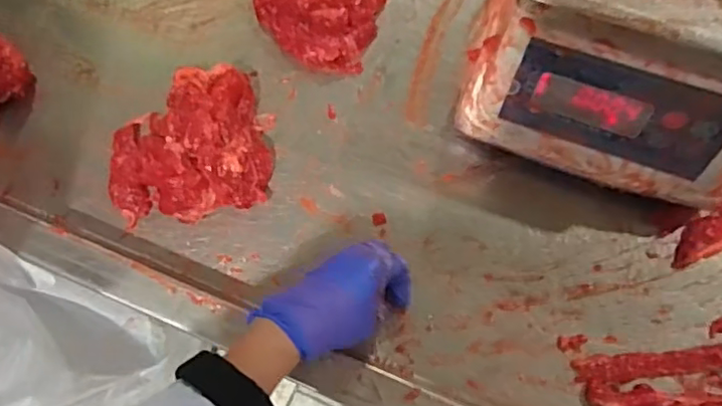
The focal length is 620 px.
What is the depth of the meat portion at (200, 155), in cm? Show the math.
Edges: (110, 153), (274, 153)
Physical size ≈ 15.4 cm
Apparent size = 274 - 110 = 164 px
Depth = focal length · physical size / apparent size = 620 · 15.4 / 164 = 58.2 cm
